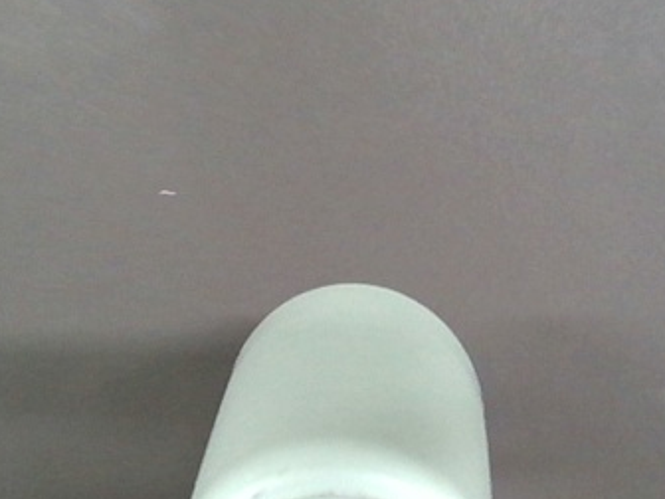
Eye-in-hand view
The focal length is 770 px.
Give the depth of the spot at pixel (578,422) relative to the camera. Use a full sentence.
The estimated depth of the spot at pixel (578,422) from the camera is 0.304 m.
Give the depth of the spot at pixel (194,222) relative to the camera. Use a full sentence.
The estimated depth of the spot at pixel (194,222) from the camera is 0.303 m.
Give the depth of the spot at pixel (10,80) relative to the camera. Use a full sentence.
The estimated depth of the spot at pixel (10,80) from the camera is 0.300 m.
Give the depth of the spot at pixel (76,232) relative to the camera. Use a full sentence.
The estimated depth of the spot at pixel (76,232) from the camera is 0.306 m.
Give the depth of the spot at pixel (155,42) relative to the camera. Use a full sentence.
The estimated depth of the spot at pixel (155,42) from the camera is 0.296 m.
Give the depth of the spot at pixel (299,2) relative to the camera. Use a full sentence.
The estimated depth of the spot at pixel (299,2) from the camera is 0.291 m.
